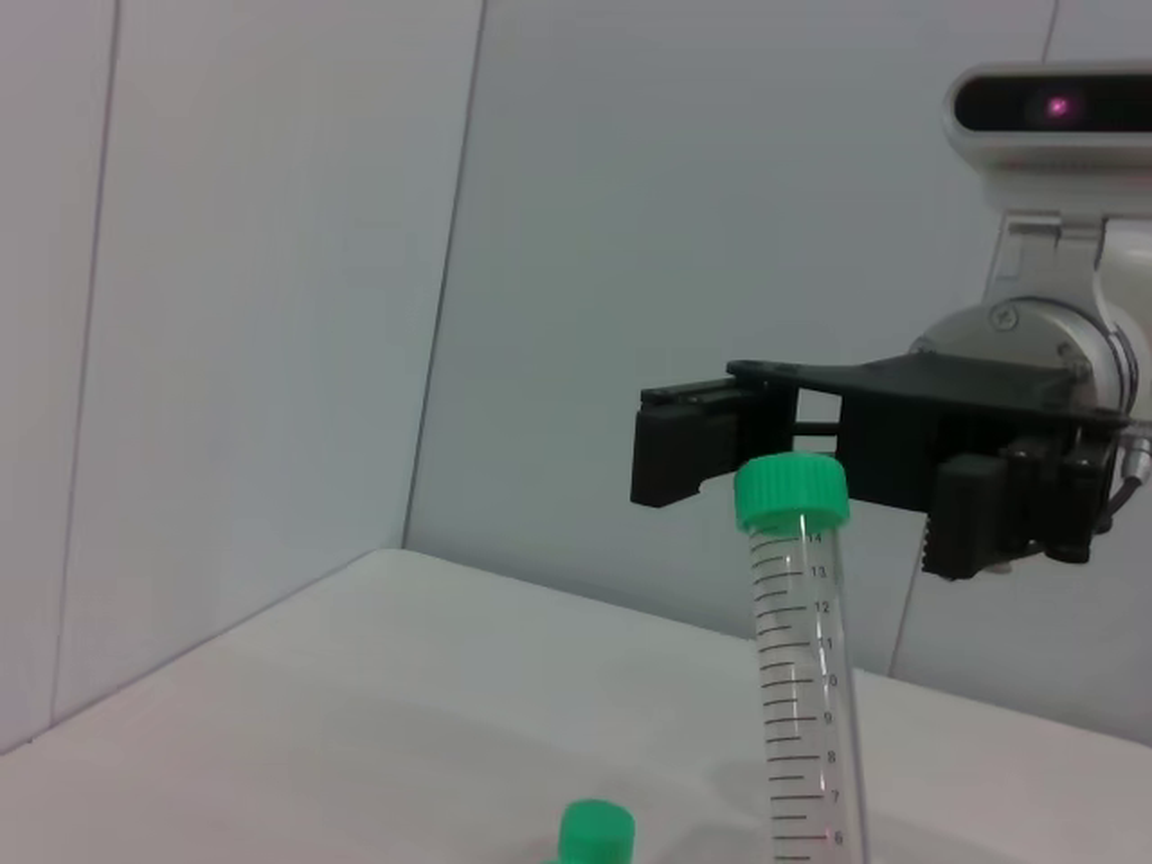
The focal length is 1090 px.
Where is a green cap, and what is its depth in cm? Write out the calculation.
Position in the image: (598, 828)
Opposite edges: (560, 831), (634, 831)
Span in the image = 634 - 560 = 74 px
Physical span: about 2.0 cm
Depth = focal length * physical span / span in the image = 1090 * 2.0 / 74 = 29.5 cm
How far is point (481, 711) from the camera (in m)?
0.619
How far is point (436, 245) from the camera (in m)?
0.819
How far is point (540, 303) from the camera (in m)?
0.838
